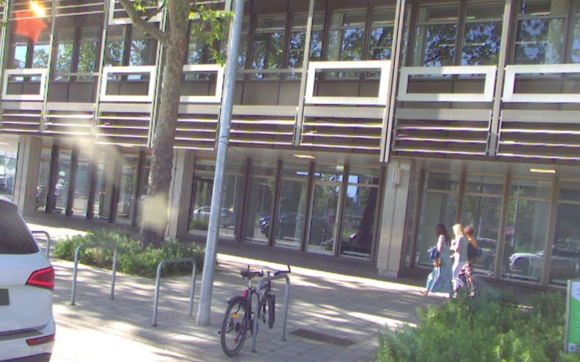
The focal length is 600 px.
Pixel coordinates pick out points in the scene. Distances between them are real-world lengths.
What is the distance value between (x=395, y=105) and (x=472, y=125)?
6.73 ft

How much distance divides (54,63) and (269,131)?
10.6 m

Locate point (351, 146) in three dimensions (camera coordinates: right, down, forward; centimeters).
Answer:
(157, -85, 1624)

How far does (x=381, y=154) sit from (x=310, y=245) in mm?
5875

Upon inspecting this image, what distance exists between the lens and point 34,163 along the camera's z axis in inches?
925

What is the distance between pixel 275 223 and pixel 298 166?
241 centimetres

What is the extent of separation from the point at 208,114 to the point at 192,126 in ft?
5.33

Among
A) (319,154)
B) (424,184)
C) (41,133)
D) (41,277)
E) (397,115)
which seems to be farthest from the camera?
(41,133)

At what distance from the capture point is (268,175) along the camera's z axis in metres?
26.3

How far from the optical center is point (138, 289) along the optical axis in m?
10.4

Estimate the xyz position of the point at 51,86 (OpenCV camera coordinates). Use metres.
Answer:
(-8.58, -3.27, 21.23)

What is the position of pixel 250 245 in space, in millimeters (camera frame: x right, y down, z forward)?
(-1433, 2222, 21469)

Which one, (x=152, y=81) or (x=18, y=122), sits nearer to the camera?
(x=152, y=81)

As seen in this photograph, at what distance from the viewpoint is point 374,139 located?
15878 millimetres

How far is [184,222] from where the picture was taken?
801 inches

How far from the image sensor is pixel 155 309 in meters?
7.73

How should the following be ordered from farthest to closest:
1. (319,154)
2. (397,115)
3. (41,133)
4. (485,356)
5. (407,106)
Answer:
(41,133)
(319,154)
(407,106)
(397,115)
(485,356)

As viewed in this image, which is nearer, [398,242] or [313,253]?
[398,242]

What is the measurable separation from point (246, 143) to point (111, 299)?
892 centimetres

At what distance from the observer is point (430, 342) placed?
652 centimetres

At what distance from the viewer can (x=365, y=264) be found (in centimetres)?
1930

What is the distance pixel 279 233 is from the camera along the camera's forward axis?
1059 inches

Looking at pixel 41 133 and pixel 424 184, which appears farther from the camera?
pixel 41 133
